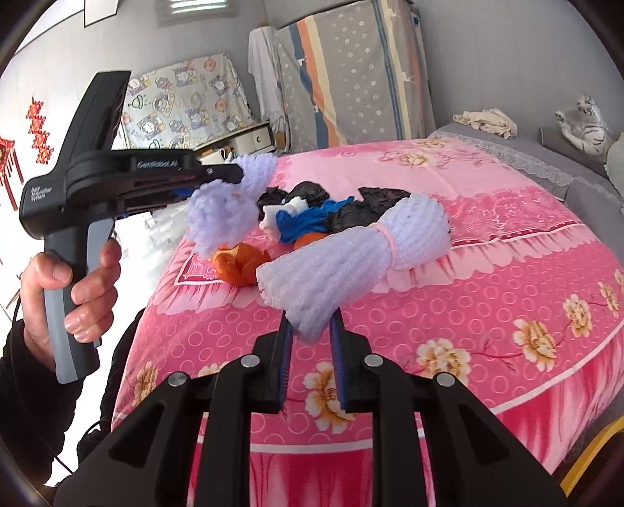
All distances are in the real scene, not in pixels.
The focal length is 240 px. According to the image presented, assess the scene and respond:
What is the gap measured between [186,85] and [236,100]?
69.4 cm

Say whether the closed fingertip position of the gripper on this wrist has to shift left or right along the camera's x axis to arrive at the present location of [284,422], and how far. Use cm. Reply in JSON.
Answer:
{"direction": "left", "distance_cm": 2.0}

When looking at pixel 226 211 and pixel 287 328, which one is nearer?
pixel 287 328

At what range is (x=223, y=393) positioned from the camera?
58mm

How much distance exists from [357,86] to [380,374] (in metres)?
2.274

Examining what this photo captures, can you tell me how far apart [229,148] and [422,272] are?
2867 millimetres

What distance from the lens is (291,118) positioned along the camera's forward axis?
2.456 meters

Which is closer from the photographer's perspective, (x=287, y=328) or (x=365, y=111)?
(x=287, y=328)

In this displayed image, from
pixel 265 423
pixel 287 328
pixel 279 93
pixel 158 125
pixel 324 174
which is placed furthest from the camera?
pixel 279 93

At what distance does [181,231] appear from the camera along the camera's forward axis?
178.4cm

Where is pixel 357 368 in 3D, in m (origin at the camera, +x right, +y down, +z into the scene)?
(0.016, 0.039, 0.075)

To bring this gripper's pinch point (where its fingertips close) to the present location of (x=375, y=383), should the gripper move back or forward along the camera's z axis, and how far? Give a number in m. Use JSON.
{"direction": "back", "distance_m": 0.063}

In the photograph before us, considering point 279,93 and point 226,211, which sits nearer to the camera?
point 226,211

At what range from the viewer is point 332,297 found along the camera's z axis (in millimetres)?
106

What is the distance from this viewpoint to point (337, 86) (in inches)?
72.42

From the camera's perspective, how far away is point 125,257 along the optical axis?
1.743 m

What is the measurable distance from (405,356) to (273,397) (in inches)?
5.23

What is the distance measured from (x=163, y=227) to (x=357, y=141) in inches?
79.19

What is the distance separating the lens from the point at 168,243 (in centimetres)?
168.6

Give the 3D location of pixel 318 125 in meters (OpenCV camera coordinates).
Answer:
(0.064, -1.347, 2.271)

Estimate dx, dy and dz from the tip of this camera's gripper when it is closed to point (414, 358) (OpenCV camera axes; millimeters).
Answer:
(76, 43, 28)

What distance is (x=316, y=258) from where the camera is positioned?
115 mm

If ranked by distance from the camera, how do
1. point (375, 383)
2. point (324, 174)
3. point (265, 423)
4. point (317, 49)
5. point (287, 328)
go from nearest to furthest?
point (375, 383) < point (287, 328) < point (265, 423) < point (324, 174) < point (317, 49)

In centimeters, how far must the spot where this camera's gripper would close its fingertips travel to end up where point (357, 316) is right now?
8.6

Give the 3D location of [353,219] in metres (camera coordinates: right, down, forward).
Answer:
(0.042, -0.035, 0.241)

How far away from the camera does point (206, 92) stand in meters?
2.111

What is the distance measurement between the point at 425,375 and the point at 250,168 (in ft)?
0.729
